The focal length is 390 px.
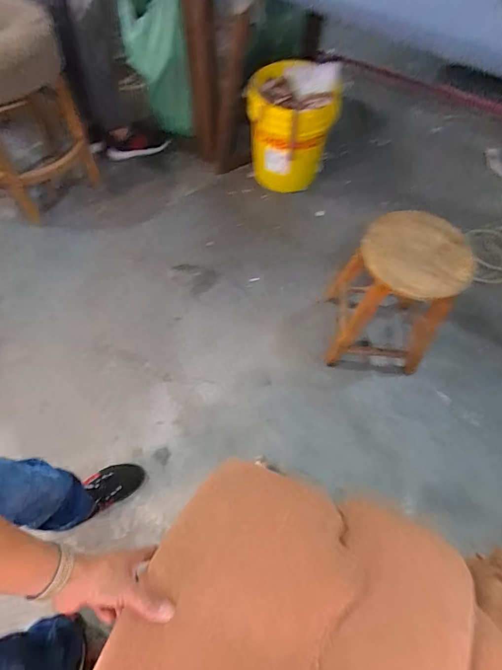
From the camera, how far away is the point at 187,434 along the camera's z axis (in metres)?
1.21

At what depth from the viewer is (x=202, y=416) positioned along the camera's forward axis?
4.043ft

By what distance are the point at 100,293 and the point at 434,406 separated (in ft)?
4.15

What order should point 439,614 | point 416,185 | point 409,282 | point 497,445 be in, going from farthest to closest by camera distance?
point 416,185
point 497,445
point 409,282
point 439,614

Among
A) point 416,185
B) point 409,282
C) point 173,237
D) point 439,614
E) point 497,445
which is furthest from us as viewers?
point 416,185

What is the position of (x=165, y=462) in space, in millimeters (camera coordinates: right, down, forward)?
(-254, 379, 1173)

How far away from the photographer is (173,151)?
69.58 inches

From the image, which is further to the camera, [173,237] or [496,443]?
[173,237]

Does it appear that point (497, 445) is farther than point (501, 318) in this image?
No

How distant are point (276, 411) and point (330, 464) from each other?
224mm

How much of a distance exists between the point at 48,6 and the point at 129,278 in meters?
0.94

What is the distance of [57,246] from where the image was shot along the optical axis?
1.62m

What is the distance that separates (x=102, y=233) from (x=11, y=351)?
0.59 metres

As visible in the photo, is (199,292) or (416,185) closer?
(199,292)

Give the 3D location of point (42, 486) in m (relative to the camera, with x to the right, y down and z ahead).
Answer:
(-0.375, 0.272, 0.708)

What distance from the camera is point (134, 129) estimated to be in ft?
5.95

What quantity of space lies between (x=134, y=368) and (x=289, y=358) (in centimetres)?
52.2

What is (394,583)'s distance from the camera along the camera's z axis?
0.53 m

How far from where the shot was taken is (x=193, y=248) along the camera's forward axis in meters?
1.55

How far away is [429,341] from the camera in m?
1.21

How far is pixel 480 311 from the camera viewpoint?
4.642 feet

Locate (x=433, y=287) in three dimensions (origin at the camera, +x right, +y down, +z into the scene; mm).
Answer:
(453, -118, 978)

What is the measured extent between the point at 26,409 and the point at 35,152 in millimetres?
1543
